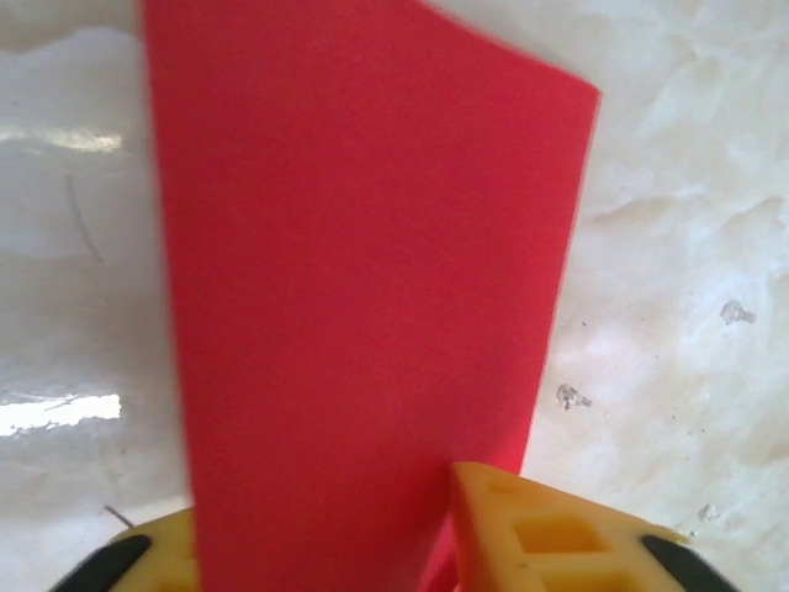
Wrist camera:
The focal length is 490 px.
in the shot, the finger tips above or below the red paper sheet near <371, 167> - below
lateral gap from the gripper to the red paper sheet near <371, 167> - left 0.4 centimetres
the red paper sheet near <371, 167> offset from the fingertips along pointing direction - 1.4 centimetres
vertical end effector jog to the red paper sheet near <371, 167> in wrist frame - up 5.7 centimetres
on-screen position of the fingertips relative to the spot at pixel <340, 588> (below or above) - above
